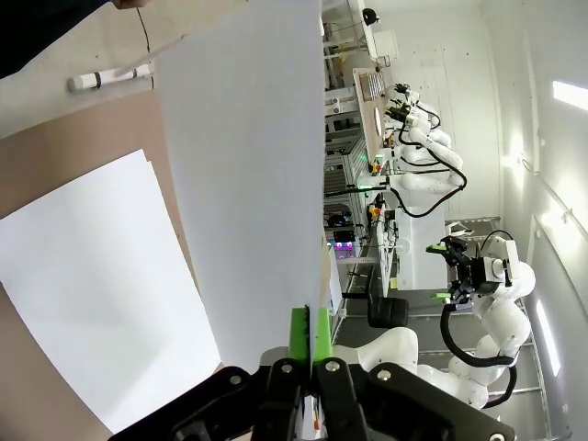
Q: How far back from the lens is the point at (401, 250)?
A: 228.0 centimeters
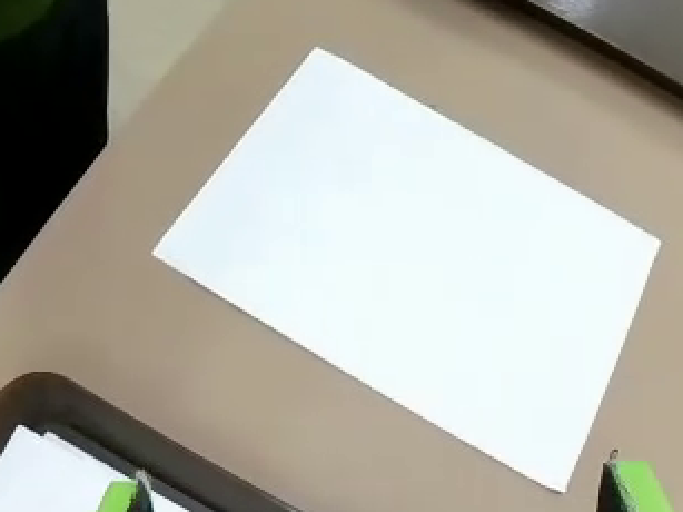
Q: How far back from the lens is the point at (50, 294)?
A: 46.5 centimeters
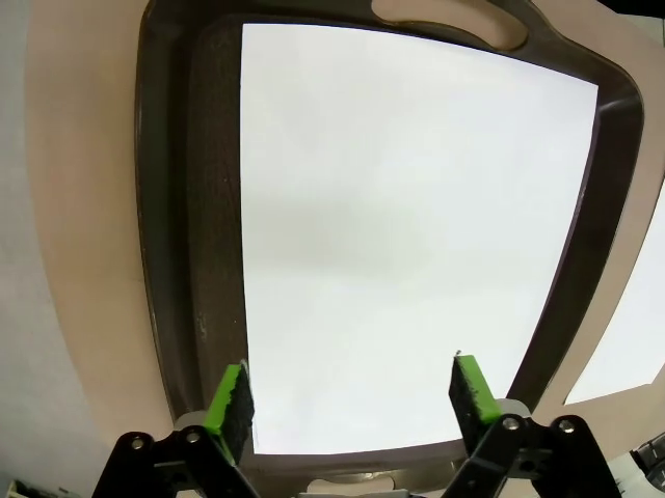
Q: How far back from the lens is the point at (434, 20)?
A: 15.5 centimeters
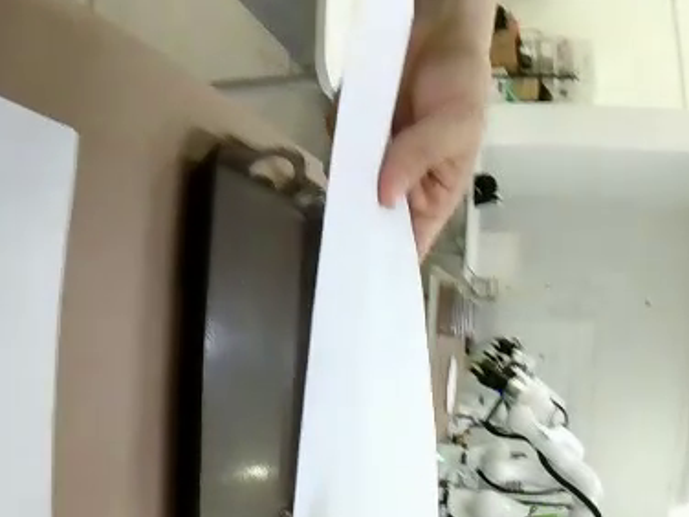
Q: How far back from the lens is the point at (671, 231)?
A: 469.4 centimeters
